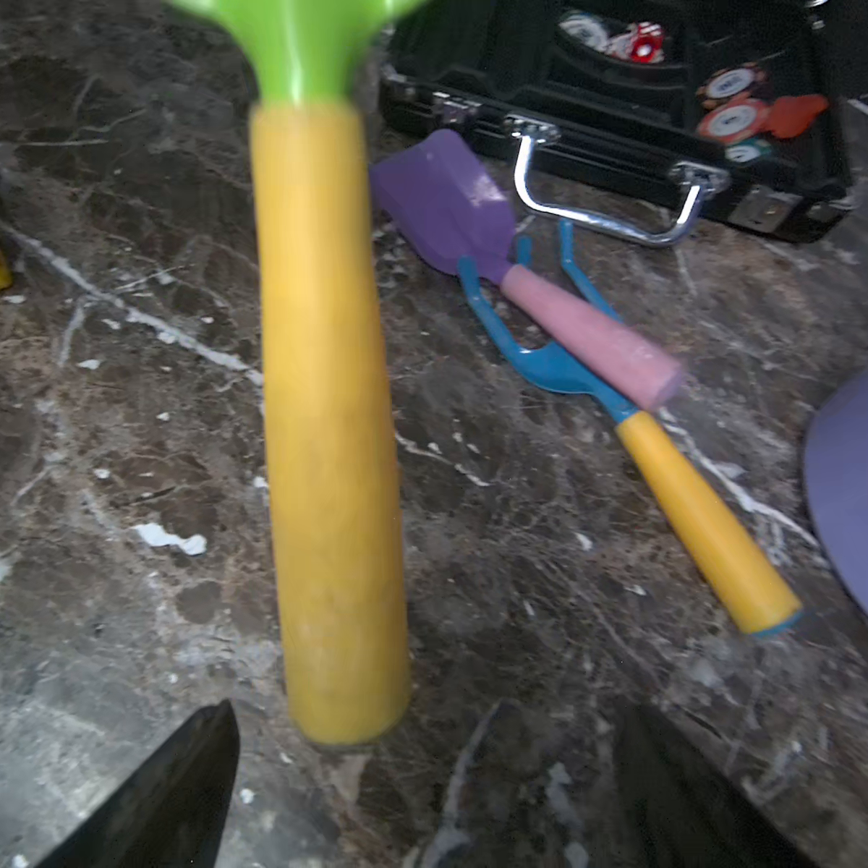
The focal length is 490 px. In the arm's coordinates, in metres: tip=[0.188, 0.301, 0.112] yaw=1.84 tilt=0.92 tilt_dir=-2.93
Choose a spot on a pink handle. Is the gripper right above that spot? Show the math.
Pink handle: pixel (594, 336)
Spot straight below the gripper: (401, 713)
Error right in the image ~ 0.088 m
Error up in the image ~ 0.151 m
Image right, in the arm's axes = (cos(yaw), sin(yaw)) = (cos(1.84), sin(1.84)) = (-0.266, 0.964)
Image up, in the arm's axes = (-sin(yaw), cos(yaw)) = (-0.964, -0.266)
Move = error right * image right + error up * image up = 0.088 * (-0.266, 0.964) + 0.151 * (-0.964, -0.266) = (-0.169, 0.045) m
Goal = tip + move = (0.188, 0.301) + (-0.169, 0.045) = (0.019, 0.346) m
Distance to move = sqrt((-0.169)**2 + 0.045**2) = 0.175 m
Lined up (within 0.02 m)? 0.175 >= 0.02, so no
